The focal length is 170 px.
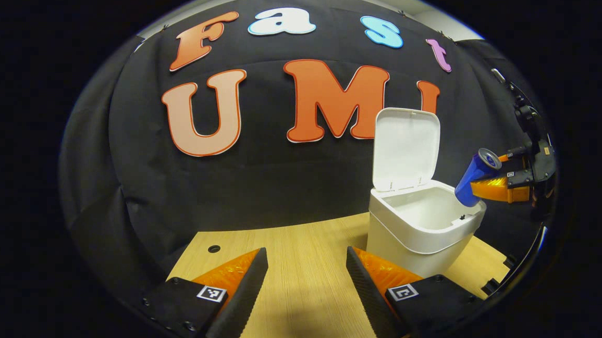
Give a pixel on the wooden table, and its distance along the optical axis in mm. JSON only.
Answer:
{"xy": [305, 249], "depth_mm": 511}

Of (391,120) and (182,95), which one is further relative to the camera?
(182,95)

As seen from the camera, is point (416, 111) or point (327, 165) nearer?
point (416, 111)

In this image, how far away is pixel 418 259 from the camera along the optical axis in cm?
17.3

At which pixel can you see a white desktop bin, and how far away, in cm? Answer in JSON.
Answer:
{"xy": [420, 230], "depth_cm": 17.0}

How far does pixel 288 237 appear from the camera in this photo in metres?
0.58

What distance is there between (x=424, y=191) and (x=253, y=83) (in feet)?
1.94

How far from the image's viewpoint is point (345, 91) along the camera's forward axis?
483mm

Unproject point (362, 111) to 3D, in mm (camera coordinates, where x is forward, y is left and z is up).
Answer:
(515, -208, 226)

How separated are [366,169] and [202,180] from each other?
60.4 cm

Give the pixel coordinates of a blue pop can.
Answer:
(476,176)

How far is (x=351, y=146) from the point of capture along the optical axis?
0.56 m

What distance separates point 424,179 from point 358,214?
0.40 m

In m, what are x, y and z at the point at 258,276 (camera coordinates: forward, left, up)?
(0.105, 0.036, -0.098)

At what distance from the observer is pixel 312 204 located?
615mm

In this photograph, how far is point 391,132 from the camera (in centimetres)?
30.5

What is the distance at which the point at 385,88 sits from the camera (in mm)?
487

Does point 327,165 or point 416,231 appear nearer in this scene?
point 416,231

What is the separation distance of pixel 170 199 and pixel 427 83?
121.8 cm

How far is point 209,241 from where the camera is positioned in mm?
551
